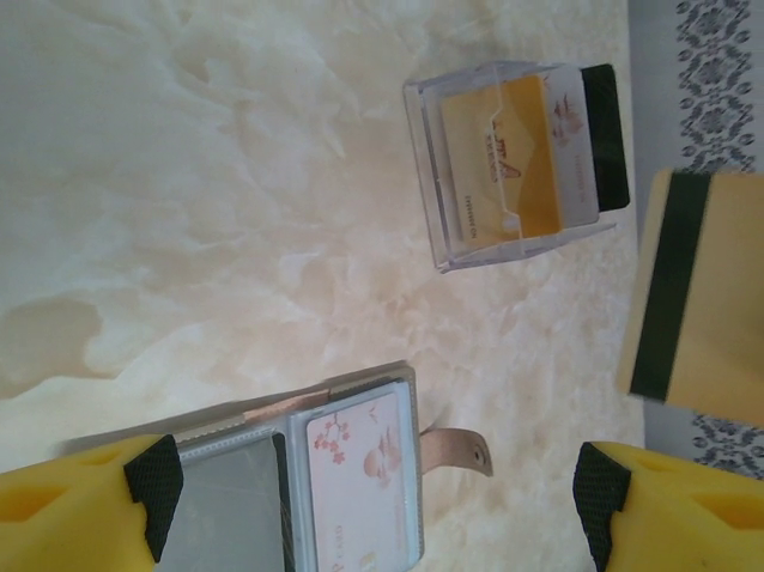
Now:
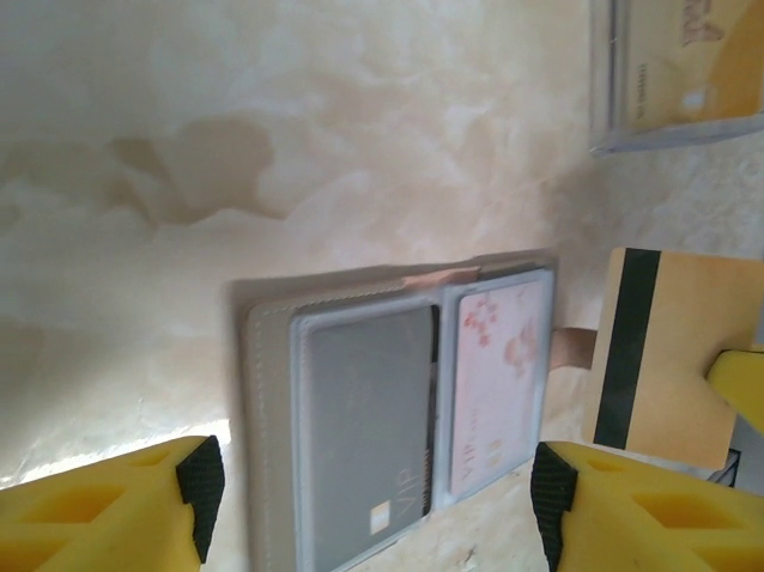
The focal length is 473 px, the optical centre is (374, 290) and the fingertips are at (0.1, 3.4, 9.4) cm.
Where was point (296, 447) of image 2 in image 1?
out of view
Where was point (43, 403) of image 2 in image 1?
out of view
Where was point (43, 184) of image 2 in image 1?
out of view
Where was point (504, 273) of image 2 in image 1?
[354, 392]
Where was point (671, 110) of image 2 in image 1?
[496, 231]
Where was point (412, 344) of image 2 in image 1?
[257, 473]
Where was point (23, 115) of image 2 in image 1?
out of view
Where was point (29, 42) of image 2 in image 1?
out of view
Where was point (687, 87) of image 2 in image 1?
[504, 214]
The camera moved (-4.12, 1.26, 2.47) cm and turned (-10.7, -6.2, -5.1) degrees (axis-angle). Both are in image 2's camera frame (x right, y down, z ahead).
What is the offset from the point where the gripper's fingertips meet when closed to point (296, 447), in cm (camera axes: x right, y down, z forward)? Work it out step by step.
Match in image 1: out of view, so can't triangulate
Depth by eye ≈ 14.1 cm
Right of the camera = (x - centre x) · depth / focal length = (296 - 374) · 14.1 / 473 = -2.3 cm
Down from the camera = (y - centre y) · depth / focal length = (447 - 290) · 14.1 / 473 = 4.7 cm
Offset = (right, down, depth) - fingertips = (-2.3, 4.7, 14.1) - (0.1, 3.4, 9.4) = (-2.4, 1.3, 4.7) cm
Is that point where the fingertips would close? no
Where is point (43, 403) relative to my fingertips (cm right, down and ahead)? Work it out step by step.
Match in image 1: out of view, so can't triangulate
Depth by eye ≈ 10.5 cm
Right of the camera = (x - centre x) · depth / focal length = (43 - 374) · 10.5 / 473 = -7.3 cm
Down from the camera = (y - centre y) · depth / focal length = (403 - 290) · 10.5 / 473 = 2.5 cm
Offset = (right, down, depth) - fingertips = (-7.3, 2.5, 10.5) - (0.1, 3.4, 9.4) = (-7.4, -0.9, 1.1) cm
Is that point where the fingertips would close? no
